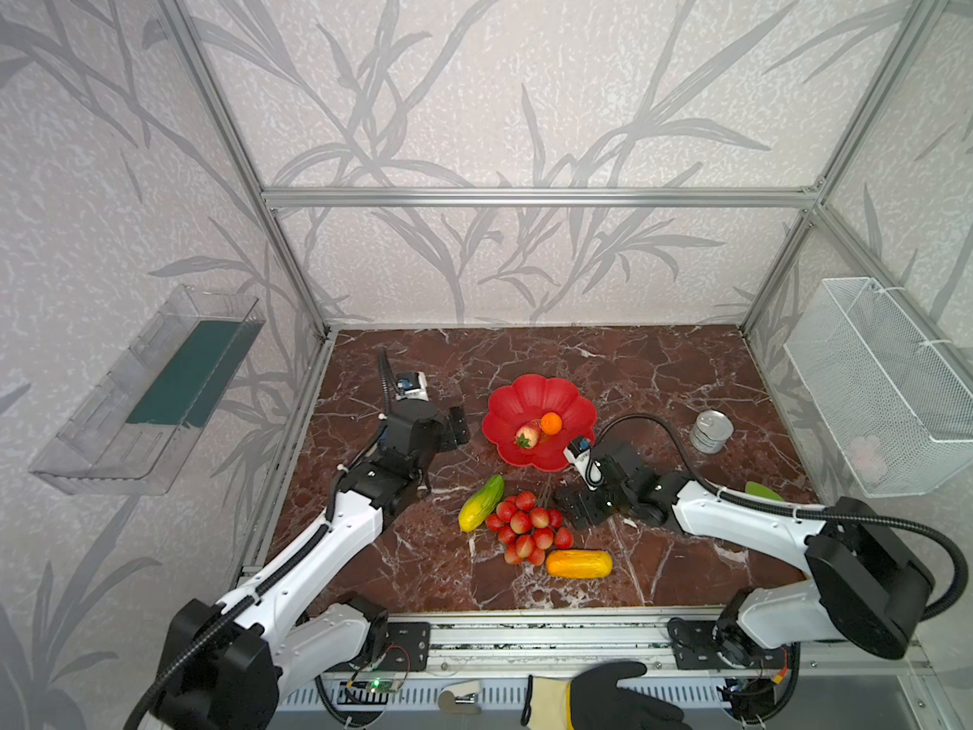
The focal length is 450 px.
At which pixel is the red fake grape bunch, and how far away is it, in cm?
(524, 531), 83.2 cm
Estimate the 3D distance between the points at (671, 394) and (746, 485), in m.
0.260
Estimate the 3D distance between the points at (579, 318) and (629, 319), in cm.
14.3
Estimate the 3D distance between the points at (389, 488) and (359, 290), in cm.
74.4
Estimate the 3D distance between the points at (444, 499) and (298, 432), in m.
0.403
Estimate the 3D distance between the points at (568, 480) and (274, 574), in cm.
61.7
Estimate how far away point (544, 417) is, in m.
1.012
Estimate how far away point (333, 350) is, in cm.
119.5
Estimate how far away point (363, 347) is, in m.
1.194
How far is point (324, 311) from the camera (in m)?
1.229
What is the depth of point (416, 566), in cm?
84.3
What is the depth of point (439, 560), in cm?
84.8
